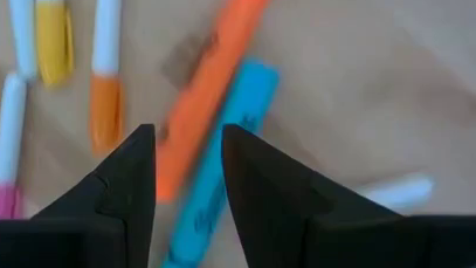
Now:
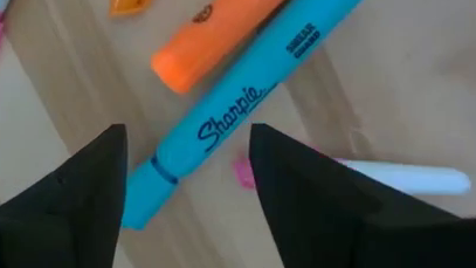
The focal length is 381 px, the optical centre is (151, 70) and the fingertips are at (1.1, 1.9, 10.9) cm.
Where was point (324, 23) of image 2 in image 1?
[255, 109]
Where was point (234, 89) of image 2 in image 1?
[208, 182]
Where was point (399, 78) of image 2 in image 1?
[340, 119]
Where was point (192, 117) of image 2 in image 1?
[187, 213]
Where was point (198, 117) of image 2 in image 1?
[191, 212]
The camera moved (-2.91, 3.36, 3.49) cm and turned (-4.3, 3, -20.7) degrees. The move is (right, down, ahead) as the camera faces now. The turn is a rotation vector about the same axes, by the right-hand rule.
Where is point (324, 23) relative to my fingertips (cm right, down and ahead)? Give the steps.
In image 1: (255, 109)
Lens distortion: small
With the camera's turn undone = (255, 109) rotated by (4.3, -3, 20.7) degrees = (219, 111)
Shift in x = 219 - 324 = -105 px
Pixels from centre = 219 - 151 = 68 px
Depth = (focal length · move right - pixels from centre · move ahead) / shift = (381 · (-2.91) - 68 · 3.49) / (-105) = (-1108.71 - 237.32) / (-105) = -1346.03 / (-105) = 12.8 cm
Right of the camera = (x - centre x) · depth / focal length = (324 - 151) · 12.8 / 381 = 5.8 cm
Down from the camera = (y - centre y) · depth / focal length = (23 - 70) · 12.8 / 381 = -1.6 cm
Offset = (right, down, depth) - fingertips = (5.8, -1.6, 12.8) - (1.1, 1.9, 10.9) = (4.7, -3.5, 1.9) cm
Would the fingertips close on that exact spot? no
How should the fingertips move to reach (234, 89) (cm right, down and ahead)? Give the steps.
In image 1: (208, 182)
Lens distortion: small
With the camera's turn undone = (208, 182) rotated by (4.3, -3, 20.7) degrees = (150, 161)
Shift in x = 150 - 234 = -84 px
Pixels from centre = 150 - 151 = -1 px
Depth = (focal length · move right - pixels from centre · move ahead) / shift = (381 · (-2.91) - (-1) · 3.49) / (-84) = (-1108.71 - (-3.49)) / (-84) = -1105.22 / (-84) = 13.2 cm
Right of the camera = (x - centre x) · depth / focal length = (234 - 151) · 13.2 / 381 = 2.9 cm
Down from the camera = (y - centre y) · depth / focal length = (89 - 70) · 13.2 / 381 = 0.7 cm
Offset = (right, down, depth) - fingertips = (2.9, 0.7, 13.2) - (1.1, 1.9, 10.9) = (1.8, -1.2, 2.3) cm
Would the fingertips close on that exact spot? no
